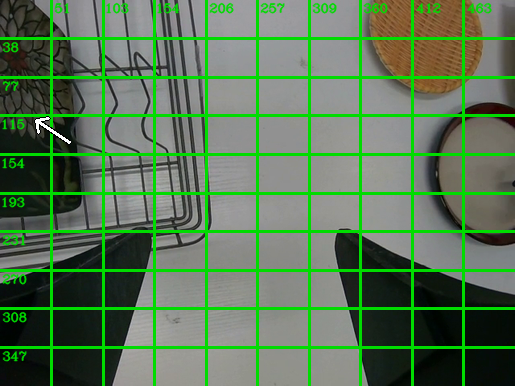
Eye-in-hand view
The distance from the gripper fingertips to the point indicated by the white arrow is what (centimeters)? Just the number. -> 25.5
